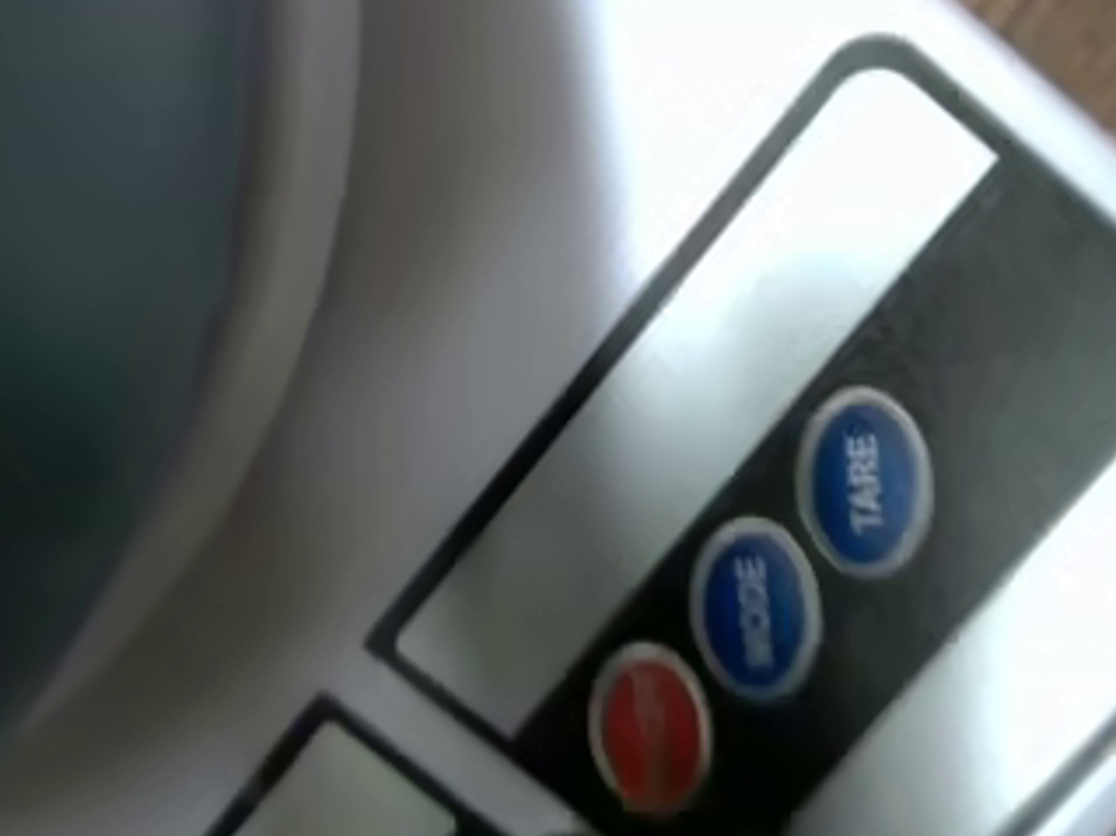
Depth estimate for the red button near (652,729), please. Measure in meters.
0.101 meters.
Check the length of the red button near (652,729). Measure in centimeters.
I'd guess 1.5 centimeters.
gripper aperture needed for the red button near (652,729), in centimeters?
Around 1.0 centimeters across.
